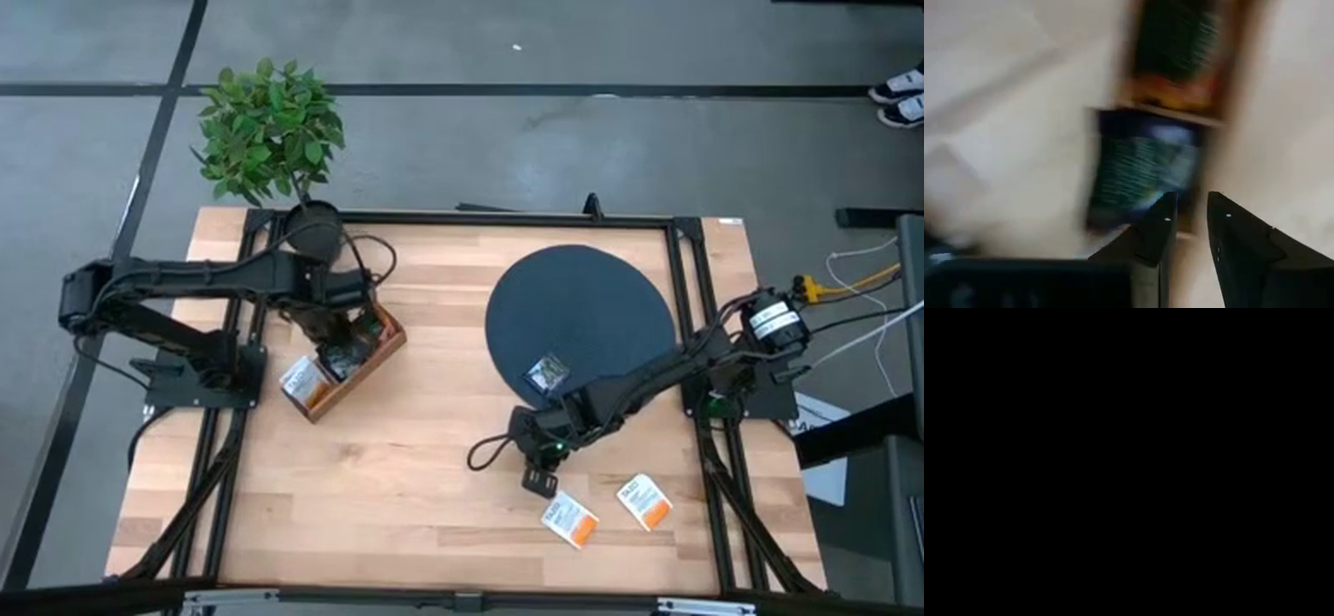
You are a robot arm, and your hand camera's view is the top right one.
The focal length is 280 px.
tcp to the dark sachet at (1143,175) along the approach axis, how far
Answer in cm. About 5.7 cm.
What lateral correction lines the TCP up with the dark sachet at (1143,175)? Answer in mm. Just about 19 mm left.
